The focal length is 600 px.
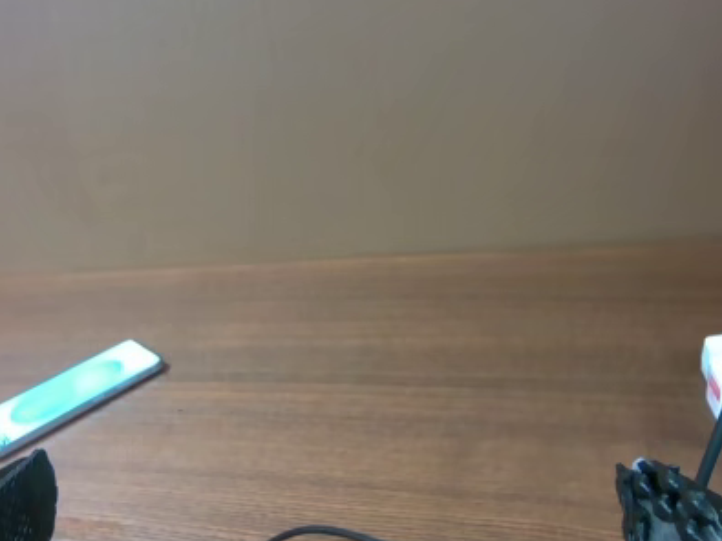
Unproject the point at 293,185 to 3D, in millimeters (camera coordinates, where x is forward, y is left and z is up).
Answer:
(635, 73, 91)

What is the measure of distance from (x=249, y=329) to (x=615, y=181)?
1.223 ft

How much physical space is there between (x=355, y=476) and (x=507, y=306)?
0.223 metres

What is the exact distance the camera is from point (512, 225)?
61.0 centimetres

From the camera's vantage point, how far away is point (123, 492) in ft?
1.224

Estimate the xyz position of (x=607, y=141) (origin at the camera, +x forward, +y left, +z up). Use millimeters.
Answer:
(556, -229, 120)

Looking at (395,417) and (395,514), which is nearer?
(395,514)

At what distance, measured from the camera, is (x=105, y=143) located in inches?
25.87

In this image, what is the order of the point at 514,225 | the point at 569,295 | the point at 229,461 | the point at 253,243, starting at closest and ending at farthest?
the point at 229,461
the point at 569,295
the point at 514,225
the point at 253,243

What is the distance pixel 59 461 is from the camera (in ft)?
1.340

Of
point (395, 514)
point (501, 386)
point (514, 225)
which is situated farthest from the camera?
point (514, 225)

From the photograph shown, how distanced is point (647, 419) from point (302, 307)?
311mm

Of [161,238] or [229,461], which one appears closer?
[229,461]

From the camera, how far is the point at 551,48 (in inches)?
20.89

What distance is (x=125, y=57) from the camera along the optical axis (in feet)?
1.997

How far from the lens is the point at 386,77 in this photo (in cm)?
56.8

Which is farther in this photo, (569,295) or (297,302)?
(297,302)

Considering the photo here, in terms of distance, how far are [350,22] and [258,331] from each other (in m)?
0.299

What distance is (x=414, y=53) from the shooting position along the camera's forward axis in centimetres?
55.4

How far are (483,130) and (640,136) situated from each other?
0.464ft

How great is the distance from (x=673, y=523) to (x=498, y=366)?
0.363 meters

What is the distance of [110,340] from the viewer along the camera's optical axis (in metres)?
0.564

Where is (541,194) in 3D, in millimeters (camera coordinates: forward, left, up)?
(590, -178, 75)
